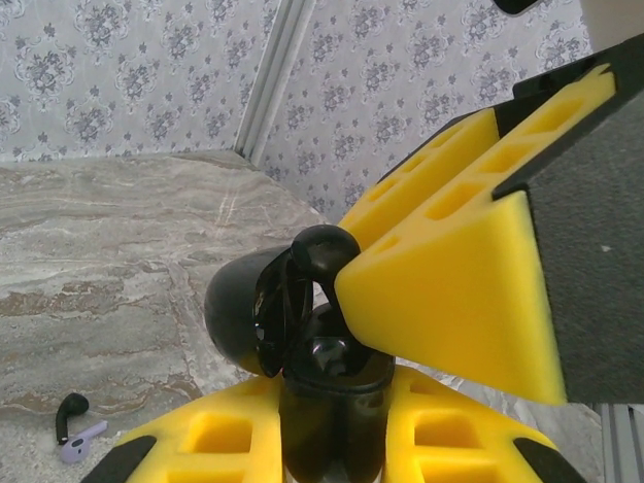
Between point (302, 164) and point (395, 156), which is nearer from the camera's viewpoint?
point (395, 156)

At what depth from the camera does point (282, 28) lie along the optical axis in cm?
71.2

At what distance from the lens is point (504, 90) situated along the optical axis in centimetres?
56.9

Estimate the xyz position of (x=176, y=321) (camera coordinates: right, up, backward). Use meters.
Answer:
(-0.134, -0.074, -0.370)

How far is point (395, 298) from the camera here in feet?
0.21

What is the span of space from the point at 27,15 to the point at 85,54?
2.72 inches

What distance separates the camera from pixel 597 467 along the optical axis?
0.44 m

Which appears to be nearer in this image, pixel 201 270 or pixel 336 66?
pixel 201 270

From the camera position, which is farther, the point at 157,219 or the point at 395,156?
the point at 395,156

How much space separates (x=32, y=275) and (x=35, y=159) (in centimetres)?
24.3

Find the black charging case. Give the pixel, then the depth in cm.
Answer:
[331,408], 7.0 cm

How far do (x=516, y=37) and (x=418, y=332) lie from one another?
0.62m

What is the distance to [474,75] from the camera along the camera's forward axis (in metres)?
0.59

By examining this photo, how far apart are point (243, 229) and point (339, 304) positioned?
0.48 m

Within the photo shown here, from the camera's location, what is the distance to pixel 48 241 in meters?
0.39

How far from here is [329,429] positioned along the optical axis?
2.83 inches

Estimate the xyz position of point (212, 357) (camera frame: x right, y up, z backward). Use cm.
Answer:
(-9.6, -10.3, -35.4)

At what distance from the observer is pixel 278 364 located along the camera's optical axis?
0.08 m

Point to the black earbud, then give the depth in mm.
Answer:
(68, 413), 264 mm
